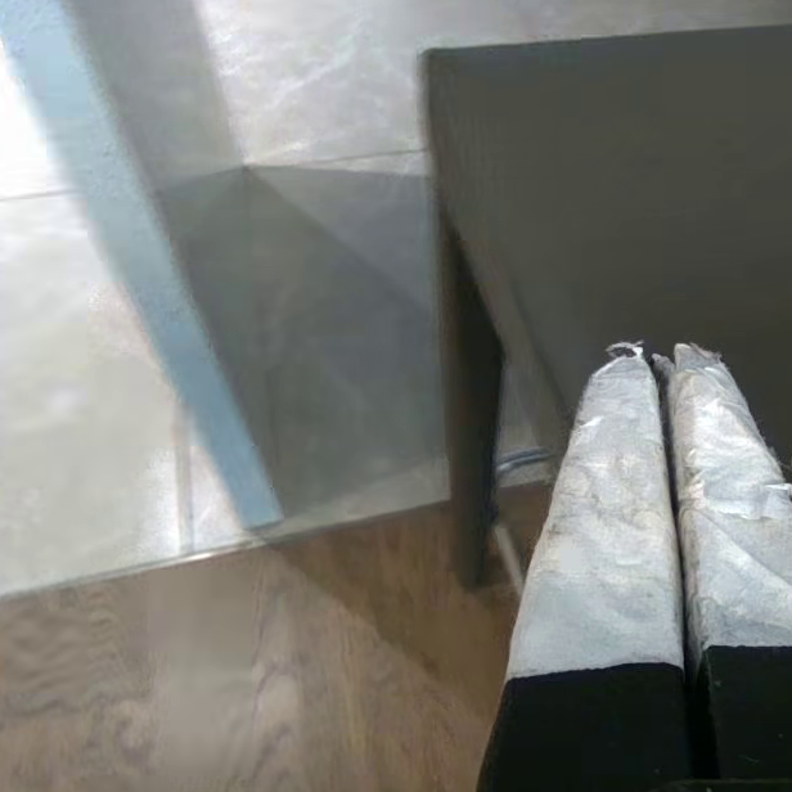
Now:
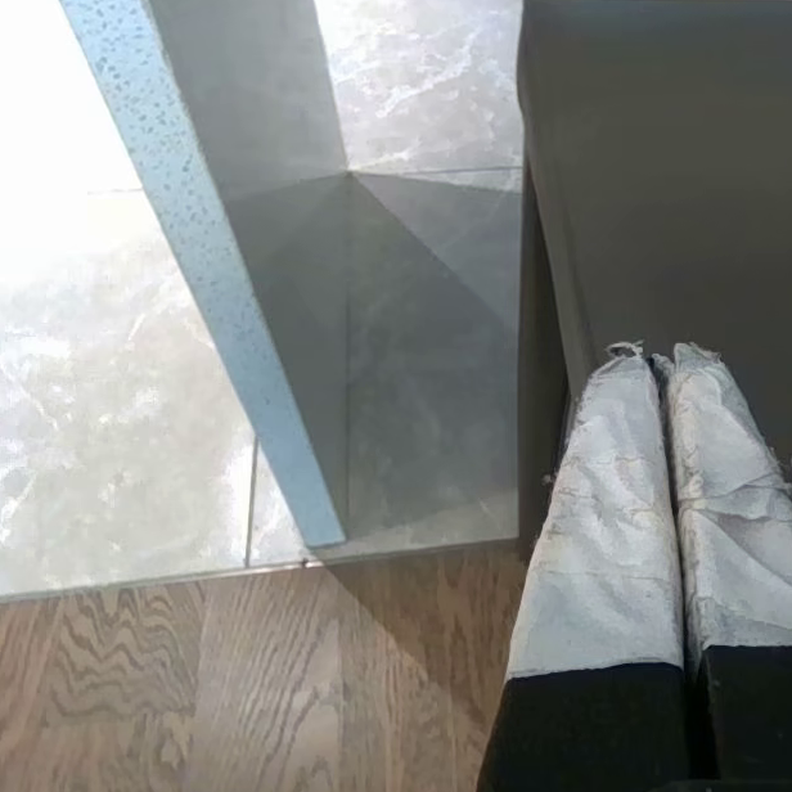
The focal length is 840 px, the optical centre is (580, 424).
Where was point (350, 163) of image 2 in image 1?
[245, 157]
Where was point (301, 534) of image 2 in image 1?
[239, 517]
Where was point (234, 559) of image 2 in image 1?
[173, 548]
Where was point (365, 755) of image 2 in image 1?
[326, 715]
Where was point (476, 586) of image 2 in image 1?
[417, 548]
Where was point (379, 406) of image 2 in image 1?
[302, 389]
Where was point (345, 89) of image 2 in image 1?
[230, 84]
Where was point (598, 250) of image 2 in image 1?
[513, 183]
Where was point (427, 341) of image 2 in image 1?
[342, 323]
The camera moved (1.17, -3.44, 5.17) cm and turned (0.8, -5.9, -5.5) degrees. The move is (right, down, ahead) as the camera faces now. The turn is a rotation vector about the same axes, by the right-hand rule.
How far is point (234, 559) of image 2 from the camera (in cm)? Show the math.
Match in image 1: (173, 548)
Lens distortion: small
Corrected for the turn = (173, 548) rotated by (-0.8, 5.9, 5.5) degrees = (264, 520)
Shift in y = 520 - 559 = -39 px
Pixels from centre = 520 - 424 = 96 px
Depth = (focal length * move down - pixels from centre * move ahead) / shift = (840 * (-3.44) - 96 * 5.17) / (-39) = (-2889.6 - 496.32) / (-39) = -3385.92 / (-39) = 86.8 cm
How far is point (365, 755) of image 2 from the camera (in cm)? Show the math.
Match in image 1: (326, 715)
Lens distortion: small
Corrected for the turn = (326, 715) rotated by (-0.8, 5.9, 5.5) degrees = (390, 699)
Shift in y = 699 - 755 = -56 px
Pixels from centre = 699 - 424 = 275 px
Depth = (focal length * move down - pixels from centre * move ahead) / shift = (840 * (-3.44) - 275 * 5.17) / (-56) = (-2889.6 - 1421.75) / (-56) = -4311.35 / (-56) = 77.0 cm
